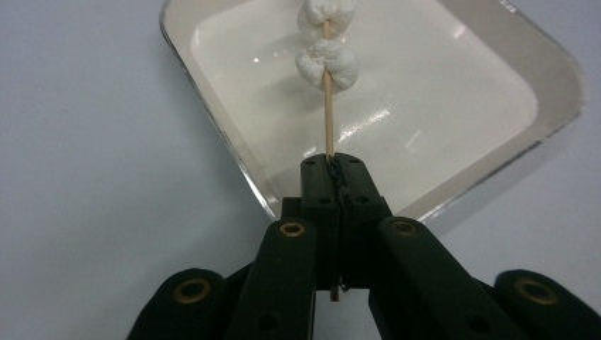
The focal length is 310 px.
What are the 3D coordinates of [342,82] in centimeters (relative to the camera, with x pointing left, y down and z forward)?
(-1.6, -3.3, 11.7)

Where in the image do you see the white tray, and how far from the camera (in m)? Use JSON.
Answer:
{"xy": [245, 122], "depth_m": 0.138}

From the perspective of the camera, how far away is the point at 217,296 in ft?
0.182

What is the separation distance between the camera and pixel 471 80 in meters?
0.151

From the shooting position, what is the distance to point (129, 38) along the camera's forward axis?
160 millimetres

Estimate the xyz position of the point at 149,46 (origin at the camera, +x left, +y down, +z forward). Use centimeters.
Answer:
(7.8, -6.4, 15.8)

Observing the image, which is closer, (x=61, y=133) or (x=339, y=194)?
(x=339, y=194)

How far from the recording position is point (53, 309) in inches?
4.25

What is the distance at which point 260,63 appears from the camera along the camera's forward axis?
15.2 cm

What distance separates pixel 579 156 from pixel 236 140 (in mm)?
153

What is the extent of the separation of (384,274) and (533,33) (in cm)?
14.9

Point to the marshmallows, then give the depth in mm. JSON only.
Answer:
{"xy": [326, 63], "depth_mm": 108}

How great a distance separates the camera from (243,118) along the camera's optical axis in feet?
0.455

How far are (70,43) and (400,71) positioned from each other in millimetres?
170

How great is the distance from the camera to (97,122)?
139 mm

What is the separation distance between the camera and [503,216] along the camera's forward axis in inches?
4.94

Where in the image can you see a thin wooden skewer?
[328,121]

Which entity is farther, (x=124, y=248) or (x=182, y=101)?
(x=182, y=101)

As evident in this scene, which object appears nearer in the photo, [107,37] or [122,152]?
[122,152]

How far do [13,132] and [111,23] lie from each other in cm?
7.3
